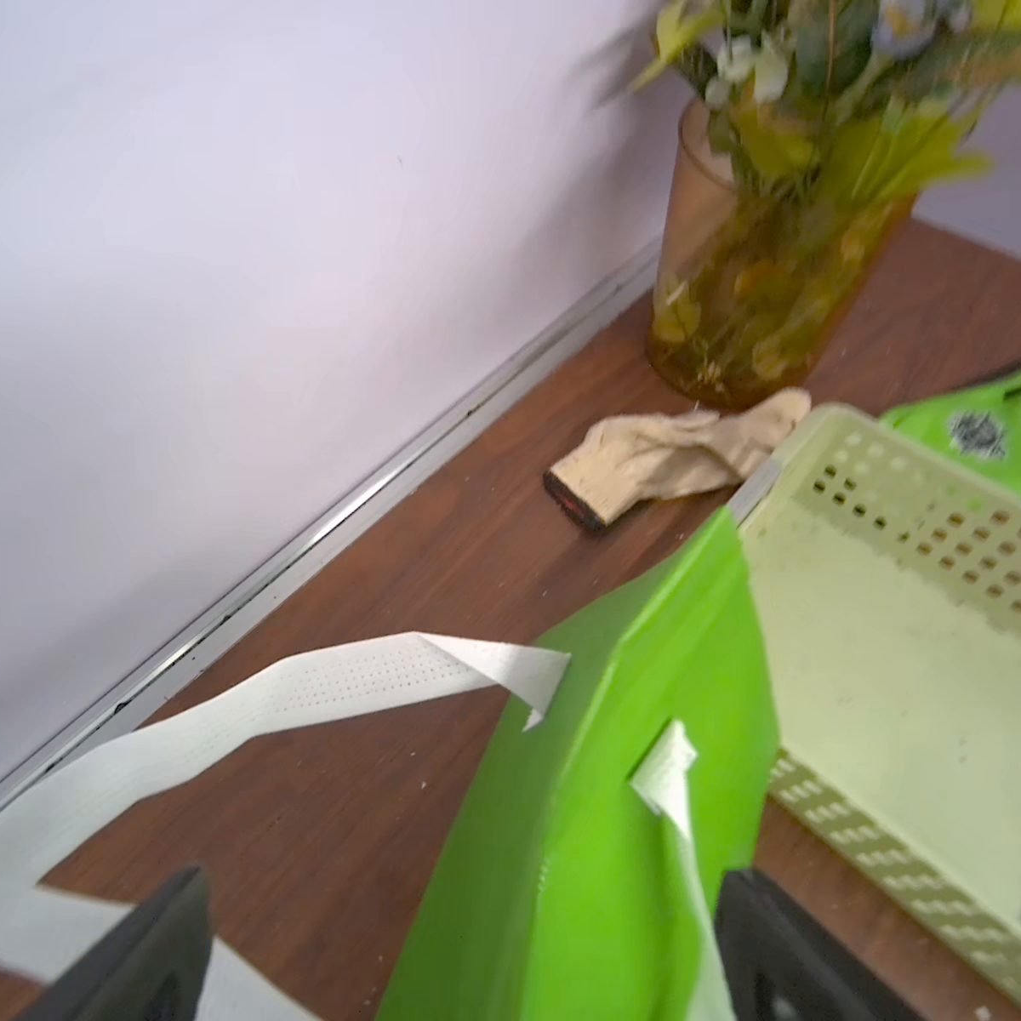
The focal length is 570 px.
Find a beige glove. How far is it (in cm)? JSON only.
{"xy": [641, 455], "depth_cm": 45.1}
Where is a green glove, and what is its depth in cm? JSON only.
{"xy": [1010, 427], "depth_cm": 43.7}
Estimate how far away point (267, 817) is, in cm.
36.5
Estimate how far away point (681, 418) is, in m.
0.456
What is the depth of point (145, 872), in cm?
35.6
